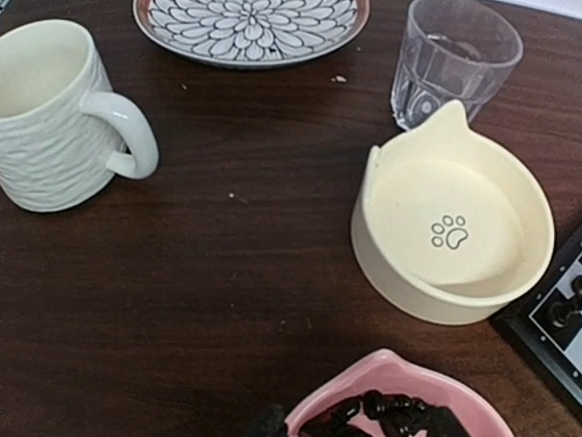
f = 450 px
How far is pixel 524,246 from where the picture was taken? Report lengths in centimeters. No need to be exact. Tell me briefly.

I'd say 27 cm.

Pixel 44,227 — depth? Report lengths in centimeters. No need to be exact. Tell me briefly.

It's roughly 27 cm from the lens.

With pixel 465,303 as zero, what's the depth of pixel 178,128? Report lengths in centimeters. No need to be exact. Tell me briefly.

Just about 10 cm.

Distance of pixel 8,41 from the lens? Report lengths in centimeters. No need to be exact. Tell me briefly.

The depth is 24 cm.

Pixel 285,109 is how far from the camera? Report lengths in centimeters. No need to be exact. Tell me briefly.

The depth is 33 cm.

